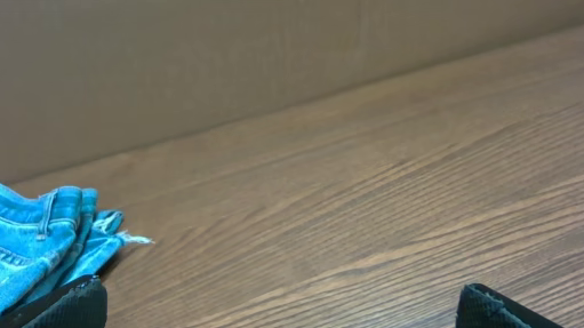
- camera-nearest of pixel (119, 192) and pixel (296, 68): Pixel (119, 192)
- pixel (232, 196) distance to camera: 44.2 centimetres
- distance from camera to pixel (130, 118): 56.9 centimetres
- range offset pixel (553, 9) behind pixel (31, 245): 42.1 centimetres
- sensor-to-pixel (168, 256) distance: 36.9 centimetres
